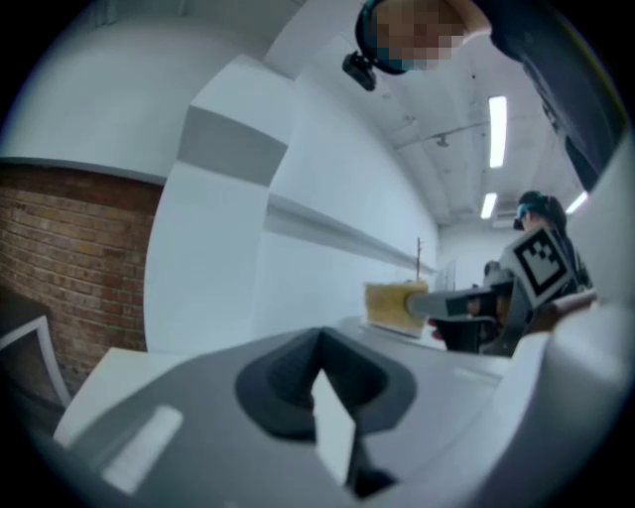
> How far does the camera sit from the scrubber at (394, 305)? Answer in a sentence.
The scrubber at (394, 305) is at a depth of 16.7 cm.
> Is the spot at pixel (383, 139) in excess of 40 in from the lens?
yep
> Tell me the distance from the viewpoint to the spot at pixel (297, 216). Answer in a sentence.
Along the camera's viewing axis, the spot at pixel (297, 216) is 91.5 cm out.
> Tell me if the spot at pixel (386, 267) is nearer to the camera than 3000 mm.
yep
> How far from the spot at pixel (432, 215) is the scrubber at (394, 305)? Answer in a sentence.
From the scrubber at (394, 305) to the spot at pixel (432, 215) it is 439.9 cm.
